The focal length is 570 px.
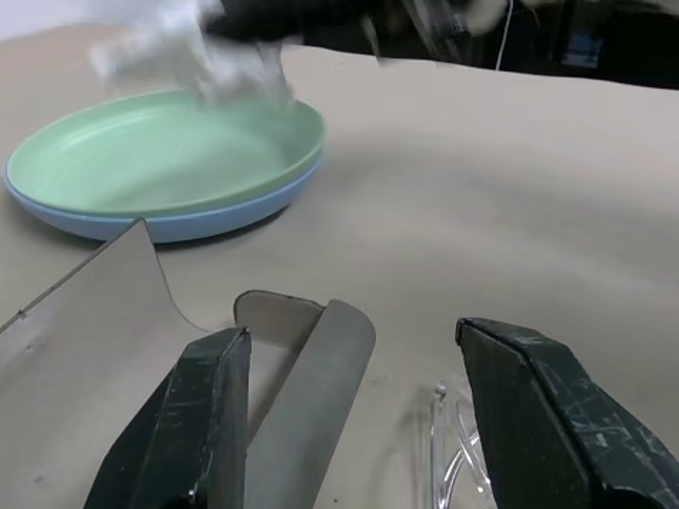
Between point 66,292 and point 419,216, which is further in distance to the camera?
point 419,216

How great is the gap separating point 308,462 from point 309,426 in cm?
1.0

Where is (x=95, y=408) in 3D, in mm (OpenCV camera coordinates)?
(-81, 51, 179)

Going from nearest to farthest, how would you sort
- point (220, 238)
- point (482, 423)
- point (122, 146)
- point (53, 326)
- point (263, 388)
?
1. point (482, 423)
2. point (53, 326)
3. point (263, 388)
4. point (220, 238)
5. point (122, 146)

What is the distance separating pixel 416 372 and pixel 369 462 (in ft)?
0.15

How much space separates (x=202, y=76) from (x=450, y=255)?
0.14m

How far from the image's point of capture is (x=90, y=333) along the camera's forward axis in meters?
0.17

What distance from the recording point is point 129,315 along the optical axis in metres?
0.19

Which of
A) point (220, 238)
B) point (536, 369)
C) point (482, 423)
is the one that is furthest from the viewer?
point (220, 238)

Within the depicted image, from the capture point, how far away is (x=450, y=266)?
0.895ft

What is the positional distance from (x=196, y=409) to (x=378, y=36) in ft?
0.69

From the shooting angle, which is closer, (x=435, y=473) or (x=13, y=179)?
(x=435, y=473)

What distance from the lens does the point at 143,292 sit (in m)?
0.20

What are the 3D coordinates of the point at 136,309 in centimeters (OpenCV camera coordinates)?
(-7.3, 2.0, 19.7)

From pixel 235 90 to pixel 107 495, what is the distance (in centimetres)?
20.7

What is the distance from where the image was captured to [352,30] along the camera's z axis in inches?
9.34

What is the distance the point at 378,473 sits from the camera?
17.5 centimetres

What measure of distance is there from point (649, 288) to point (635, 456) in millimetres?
226

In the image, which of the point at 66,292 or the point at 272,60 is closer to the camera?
the point at 66,292

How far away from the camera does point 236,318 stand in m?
0.22

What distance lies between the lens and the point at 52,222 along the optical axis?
0.883ft

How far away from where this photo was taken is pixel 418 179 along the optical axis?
0.35m

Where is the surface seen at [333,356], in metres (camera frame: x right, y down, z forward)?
(-0.002, 0.033, 0.179)
